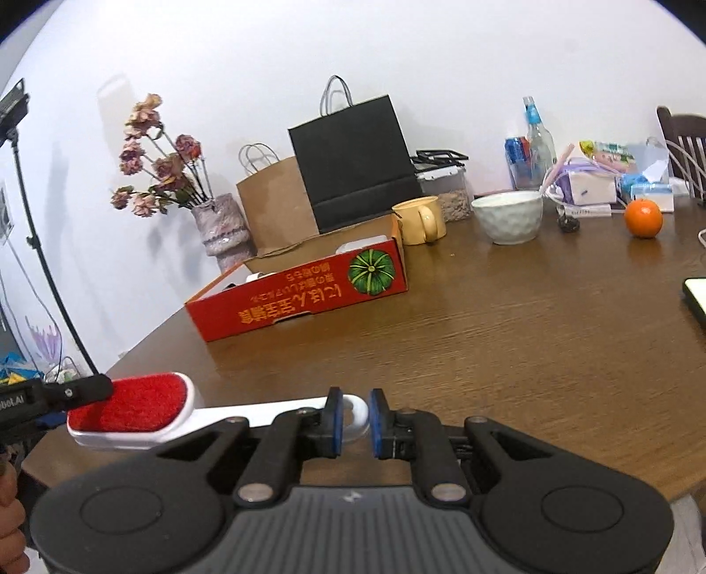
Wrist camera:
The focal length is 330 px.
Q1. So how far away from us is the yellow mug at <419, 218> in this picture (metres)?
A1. 0.575 metres

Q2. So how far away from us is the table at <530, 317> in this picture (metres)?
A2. 0.273 metres

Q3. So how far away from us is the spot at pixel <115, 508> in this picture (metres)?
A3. 0.041 metres

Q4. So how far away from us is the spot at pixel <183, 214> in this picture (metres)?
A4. 0.914 metres

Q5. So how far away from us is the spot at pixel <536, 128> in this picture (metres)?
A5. 0.607 metres

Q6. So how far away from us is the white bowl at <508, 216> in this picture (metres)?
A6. 0.418 metres

